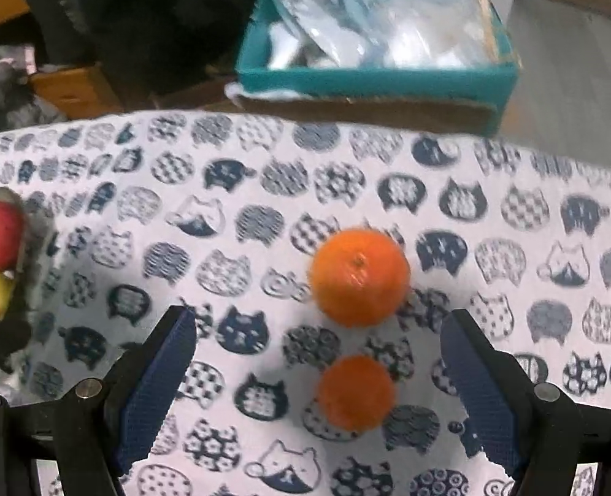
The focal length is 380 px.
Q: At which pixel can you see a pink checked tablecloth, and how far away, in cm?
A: not in the image
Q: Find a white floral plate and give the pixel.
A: no white floral plate in view
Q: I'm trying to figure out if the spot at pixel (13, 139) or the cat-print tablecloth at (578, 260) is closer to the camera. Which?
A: the cat-print tablecloth at (578, 260)
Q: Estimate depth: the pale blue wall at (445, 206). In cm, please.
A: can't see any pale blue wall
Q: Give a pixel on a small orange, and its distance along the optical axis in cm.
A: (355, 390), 21.3 centimeters
